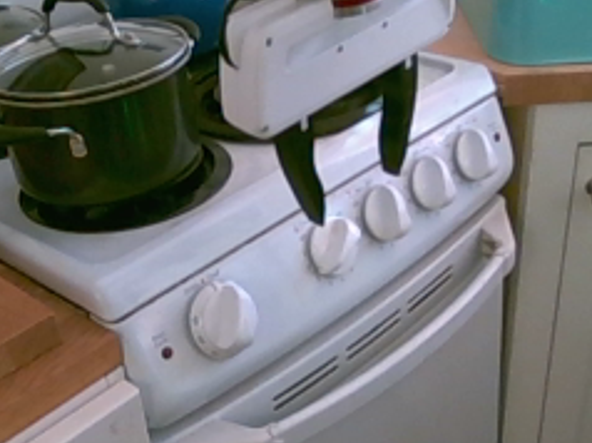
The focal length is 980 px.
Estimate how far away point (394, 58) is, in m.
0.69
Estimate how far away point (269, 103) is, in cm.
62.1
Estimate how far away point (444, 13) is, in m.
0.71
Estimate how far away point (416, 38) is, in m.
0.70
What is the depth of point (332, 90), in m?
0.66
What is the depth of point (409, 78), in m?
0.72
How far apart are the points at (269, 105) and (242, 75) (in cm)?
2.7
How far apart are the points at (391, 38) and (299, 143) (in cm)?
9.8
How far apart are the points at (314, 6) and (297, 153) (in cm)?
10.4
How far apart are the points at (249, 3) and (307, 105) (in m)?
0.08
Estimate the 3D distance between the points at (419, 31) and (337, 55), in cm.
8.3
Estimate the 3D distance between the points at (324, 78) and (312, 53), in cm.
2.3
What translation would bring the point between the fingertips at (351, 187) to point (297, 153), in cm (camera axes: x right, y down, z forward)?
-4.2, -1.8, -7.1
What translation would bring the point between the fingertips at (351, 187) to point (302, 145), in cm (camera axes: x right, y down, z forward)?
-3.9, -2.2, -7.6
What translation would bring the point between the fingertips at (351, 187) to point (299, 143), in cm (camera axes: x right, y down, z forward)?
-4.1, -2.3, -7.8
